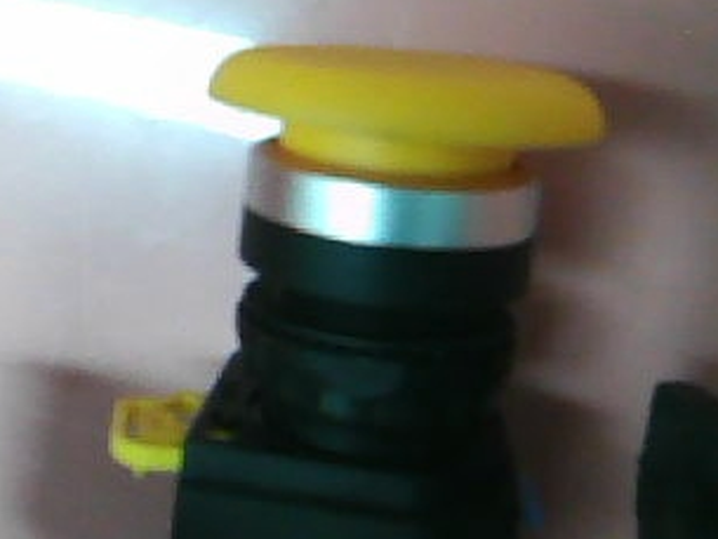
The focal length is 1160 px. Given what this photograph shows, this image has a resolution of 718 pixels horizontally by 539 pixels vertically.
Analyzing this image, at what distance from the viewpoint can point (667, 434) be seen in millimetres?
111

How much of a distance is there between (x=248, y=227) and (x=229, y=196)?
2.7cm

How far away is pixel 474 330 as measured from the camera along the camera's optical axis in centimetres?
11.4

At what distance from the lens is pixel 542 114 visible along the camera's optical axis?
111mm

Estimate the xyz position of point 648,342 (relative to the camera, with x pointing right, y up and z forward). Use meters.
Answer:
(0.034, -0.008, 0.143)

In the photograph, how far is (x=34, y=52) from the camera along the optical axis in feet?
0.459

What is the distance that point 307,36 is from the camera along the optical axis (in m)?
0.139

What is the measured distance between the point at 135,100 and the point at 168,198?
1.3 cm

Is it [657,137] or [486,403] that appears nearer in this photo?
[486,403]

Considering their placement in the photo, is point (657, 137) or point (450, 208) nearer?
point (450, 208)

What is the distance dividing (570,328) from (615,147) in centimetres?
2.2

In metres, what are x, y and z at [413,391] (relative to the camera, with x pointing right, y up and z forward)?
(0.005, -0.011, 0.111)

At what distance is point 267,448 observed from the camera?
11.2cm

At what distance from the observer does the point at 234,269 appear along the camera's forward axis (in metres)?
0.143

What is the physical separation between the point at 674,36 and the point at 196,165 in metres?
0.059

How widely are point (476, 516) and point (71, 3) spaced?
3.03 inches

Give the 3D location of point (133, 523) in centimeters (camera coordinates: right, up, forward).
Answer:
(-2.9, -3.2, 14.8)

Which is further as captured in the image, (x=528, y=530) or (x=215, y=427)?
(x=528, y=530)

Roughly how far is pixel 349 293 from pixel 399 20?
0.044 m

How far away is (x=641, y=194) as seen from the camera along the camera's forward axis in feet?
0.462

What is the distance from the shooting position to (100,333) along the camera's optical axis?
14.5 centimetres
